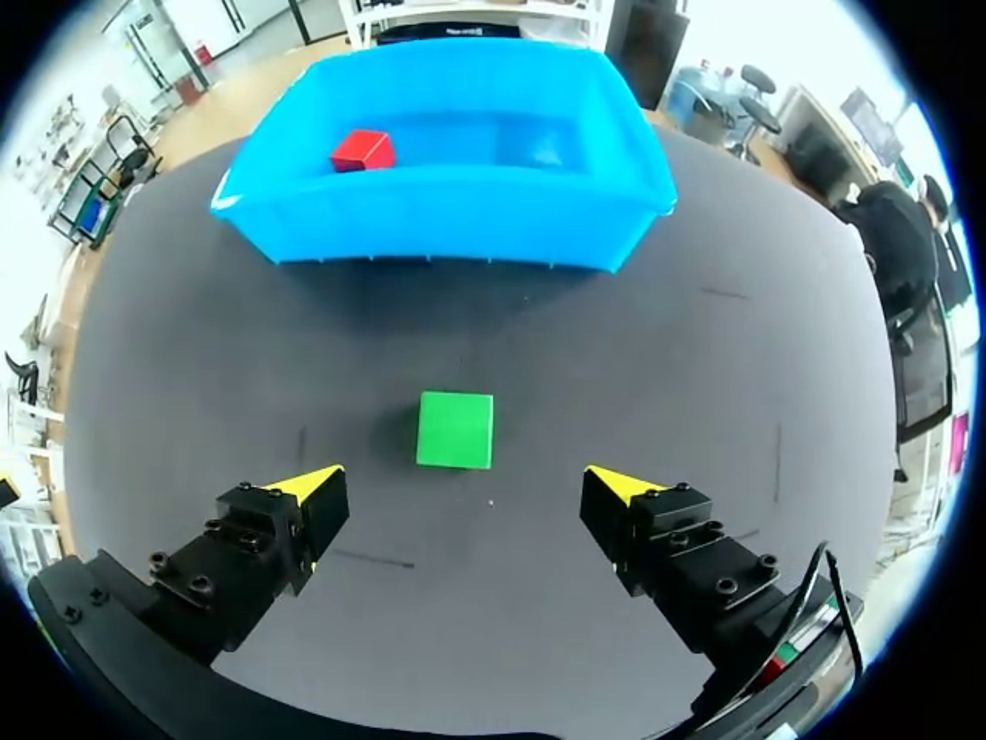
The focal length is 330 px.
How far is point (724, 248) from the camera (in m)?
0.179
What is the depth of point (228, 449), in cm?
15.5
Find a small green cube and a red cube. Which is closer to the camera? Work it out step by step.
Small green cube: at (453, 420), depth ≈ 13.0 cm
Red cube: at (367, 150), depth ≈ 16.6 cm
Compare the depths: 13.0 < 16.6
Closer: small green cube
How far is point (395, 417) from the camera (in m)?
0.159
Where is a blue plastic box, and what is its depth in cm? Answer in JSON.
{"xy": [532, 161], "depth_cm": 19.5}
